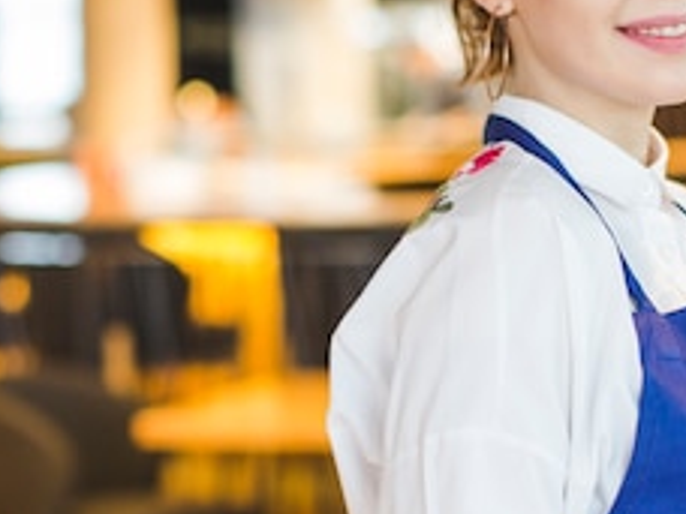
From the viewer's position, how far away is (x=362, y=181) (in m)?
13.3

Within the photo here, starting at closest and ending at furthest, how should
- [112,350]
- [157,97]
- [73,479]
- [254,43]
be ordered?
[73,479] → [112,350] → [157,97] → [254,43]

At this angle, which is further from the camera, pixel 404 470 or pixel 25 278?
pixel 25 278

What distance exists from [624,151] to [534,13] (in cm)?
11

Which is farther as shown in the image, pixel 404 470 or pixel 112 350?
pixel 112 350

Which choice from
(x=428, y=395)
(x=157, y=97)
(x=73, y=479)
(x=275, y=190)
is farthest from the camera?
(x=157, y=97)

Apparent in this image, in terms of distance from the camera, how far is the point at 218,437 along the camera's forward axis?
5.88 meters

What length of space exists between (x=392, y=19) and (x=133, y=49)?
9.69m

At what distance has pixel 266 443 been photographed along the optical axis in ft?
19.0

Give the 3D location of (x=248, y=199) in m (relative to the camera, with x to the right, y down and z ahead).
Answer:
(-0.43, -0.26, 10.97)

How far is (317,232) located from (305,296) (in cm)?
65

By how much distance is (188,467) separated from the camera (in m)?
8.11

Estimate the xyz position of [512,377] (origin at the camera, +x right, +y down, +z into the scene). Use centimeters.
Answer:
(10, 7, 138)

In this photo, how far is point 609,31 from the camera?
1.50m

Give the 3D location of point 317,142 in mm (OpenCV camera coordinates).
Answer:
(-212, -951, 19804)

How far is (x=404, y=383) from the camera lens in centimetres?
141

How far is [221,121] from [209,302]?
3.58 metres

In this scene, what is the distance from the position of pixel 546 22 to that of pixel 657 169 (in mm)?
141

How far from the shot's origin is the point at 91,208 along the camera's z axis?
1047 centimetres

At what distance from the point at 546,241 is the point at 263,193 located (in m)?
9.86

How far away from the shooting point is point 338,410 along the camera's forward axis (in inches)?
59.0

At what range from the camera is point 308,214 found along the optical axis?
359 inches

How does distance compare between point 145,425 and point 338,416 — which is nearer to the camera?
point 338,416
